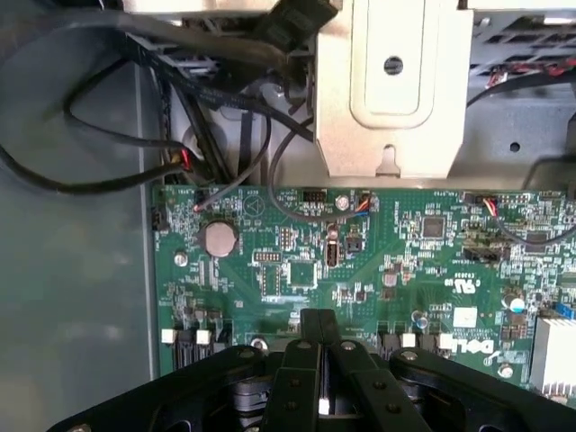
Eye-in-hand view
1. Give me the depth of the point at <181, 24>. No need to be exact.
About 5 inches
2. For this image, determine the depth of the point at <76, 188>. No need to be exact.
About 5 inches
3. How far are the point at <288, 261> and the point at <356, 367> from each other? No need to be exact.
About 4 inches
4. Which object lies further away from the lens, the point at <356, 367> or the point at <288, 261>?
The point at <288, 261>
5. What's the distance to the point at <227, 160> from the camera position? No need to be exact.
About 9 inches
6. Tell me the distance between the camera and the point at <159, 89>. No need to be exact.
About 8 inches
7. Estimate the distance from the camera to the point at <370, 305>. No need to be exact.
About 8 inches
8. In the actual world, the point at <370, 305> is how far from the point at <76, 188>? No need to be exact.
About 6 inches
